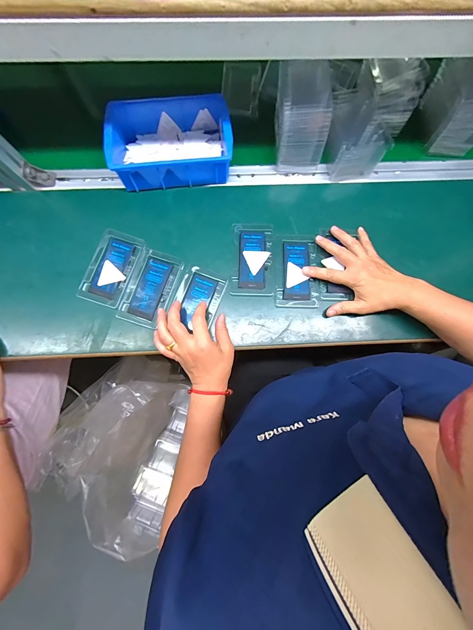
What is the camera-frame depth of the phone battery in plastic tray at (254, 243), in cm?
45.4
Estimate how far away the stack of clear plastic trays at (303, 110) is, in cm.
44.0
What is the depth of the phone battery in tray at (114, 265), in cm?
44.6
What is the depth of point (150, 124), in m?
0.431
